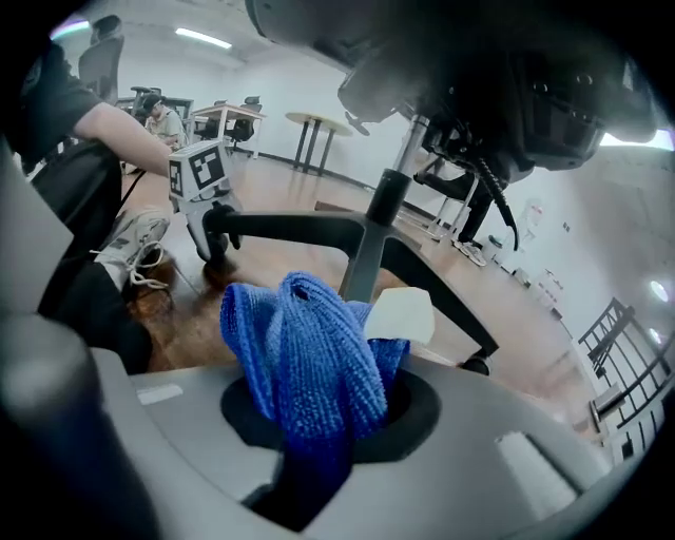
<question>What's the z-distance of pixel (242, 313) from the camera?
Options: 1.4cm | 0.6cm | 3.1cm | 6.8cm</question>
<answer>6.8cm</answer>
<question>Give the depth of pixel (288, 362) relative to the camera.
Options: 22.9cm | 6.6cm | 3.5cm | 12.3cm</question>
<answer>6.6cm</answer>
<question>For pixel (225, 227) and pixel (275, 320), which is farther from the camera?
Options: pixel (275, 320) | pixel (225, 227)</question>
<answer>pixel (225, 227)</answer>
<question>If I'm looking through this camera, how far away is pixel (396, 327)?
Options: 27.0cm | 8.0cm | 4.4cm | 14.7cm</question>
<answer>8.0cm</answer>
<question>I'd like the distance from the camera to pixel (392, 177).
Options: 21.2cm | 2.6cm | 10.5cm | 5.2cm</question>
<answer>21.2cm</answer>
<question>Are the camera and pixel (338, 170) separated by more than 200cm?
Options: No | Yes</question>
<answer>Yes</answer>
